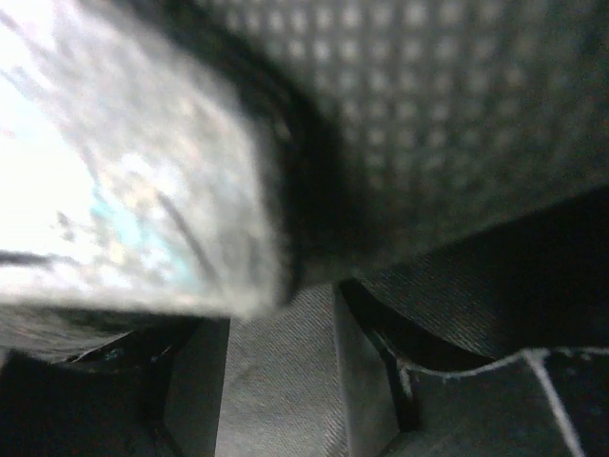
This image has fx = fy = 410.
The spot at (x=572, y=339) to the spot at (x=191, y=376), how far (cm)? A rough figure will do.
13

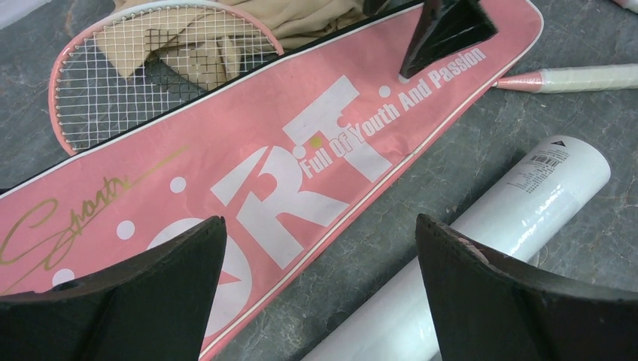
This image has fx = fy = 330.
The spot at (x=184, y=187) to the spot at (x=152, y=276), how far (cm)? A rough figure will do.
23

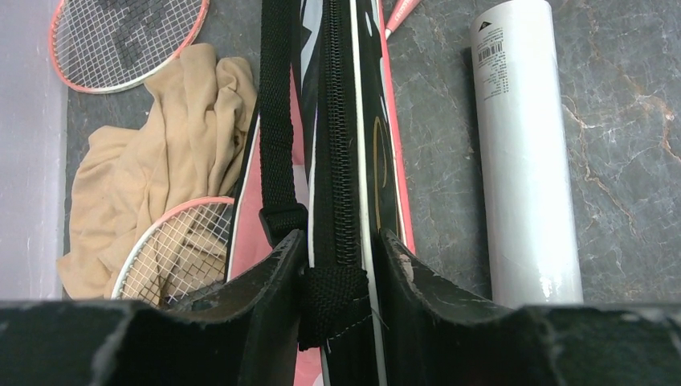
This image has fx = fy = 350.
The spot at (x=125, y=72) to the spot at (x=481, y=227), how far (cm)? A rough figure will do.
45

